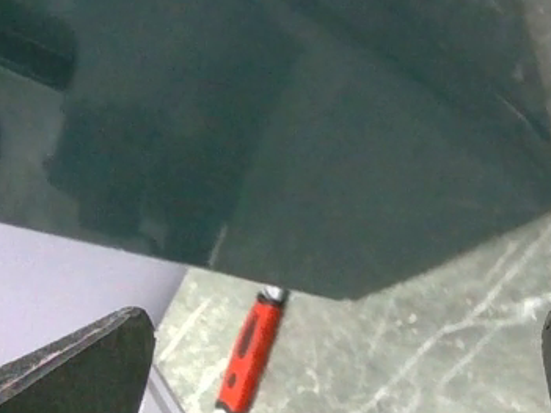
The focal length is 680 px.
Q1. Which has more distance from the camera: the spot at pixel (460, 189) or the spot at pixel (408, 13)?
A1. spot at pixel (460, 189)

Q2. the depth at the spot at pixel (10, 300) in centimetres? Number only.
A2. 70.4

Q3. From the spot at pixel (248, 393), how far is the spot at pixel (10, 300) in centimetres? Number only.
A3. 27.1

Q4. i need the depth for the spot at pixel (537, 327)
Give it in centimetres. Number only.
A4. 39.8

Q5. how far is it the spot at pixel (408, 13) to the spot at pixel (383, 32)
Give it in centimetres. Number only.
A5. 3.2

